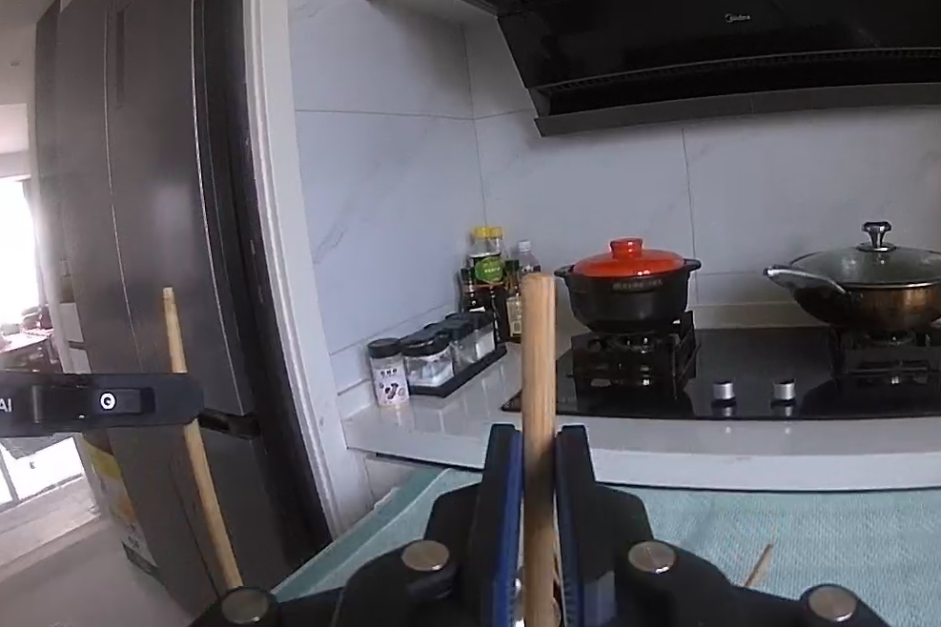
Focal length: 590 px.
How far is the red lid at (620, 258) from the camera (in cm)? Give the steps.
Physical size ≈ 16.9 cm
Edges: (585, 258), (683, 258)
Apparent size = 683 - 585 = 98 px
Distance = focal length · physical size / apparent size = 590 · 16.9 / 98 = 101.7 cm
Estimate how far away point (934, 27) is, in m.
0.780
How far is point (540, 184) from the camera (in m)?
1.319
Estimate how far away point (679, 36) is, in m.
0.974
